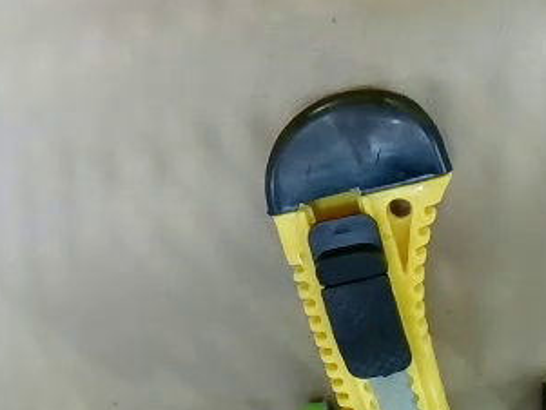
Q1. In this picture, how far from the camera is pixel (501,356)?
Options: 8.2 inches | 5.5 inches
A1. 5.5 inches

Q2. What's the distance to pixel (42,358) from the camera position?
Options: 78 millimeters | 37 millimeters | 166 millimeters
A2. 166 millimeters

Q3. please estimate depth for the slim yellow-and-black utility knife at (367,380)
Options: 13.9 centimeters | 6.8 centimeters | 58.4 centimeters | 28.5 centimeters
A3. 13.9 centimeters

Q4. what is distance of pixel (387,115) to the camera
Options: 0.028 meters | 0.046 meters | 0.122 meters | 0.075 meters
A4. 0.122 meters

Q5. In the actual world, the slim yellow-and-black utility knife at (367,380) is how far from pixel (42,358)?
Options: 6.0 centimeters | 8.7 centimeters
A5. 8.7 centimeters

